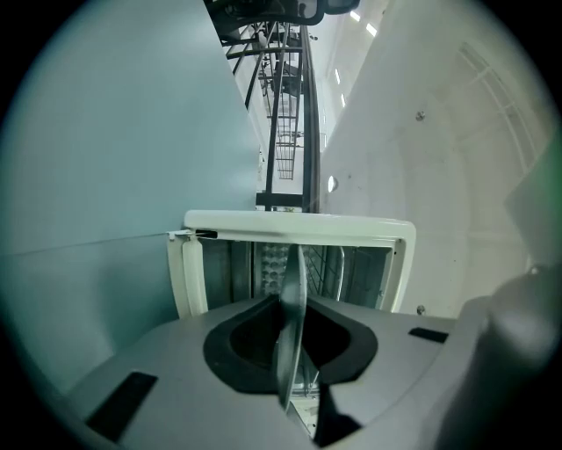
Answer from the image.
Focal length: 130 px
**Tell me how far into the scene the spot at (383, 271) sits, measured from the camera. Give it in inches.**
5 in.

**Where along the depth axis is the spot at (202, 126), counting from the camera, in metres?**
0.14 m.

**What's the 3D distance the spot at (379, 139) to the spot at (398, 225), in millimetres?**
3850 mm.

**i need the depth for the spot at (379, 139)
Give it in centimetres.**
241 cm.

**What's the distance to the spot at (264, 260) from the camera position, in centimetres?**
36 cm.

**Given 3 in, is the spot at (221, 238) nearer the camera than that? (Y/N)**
N.

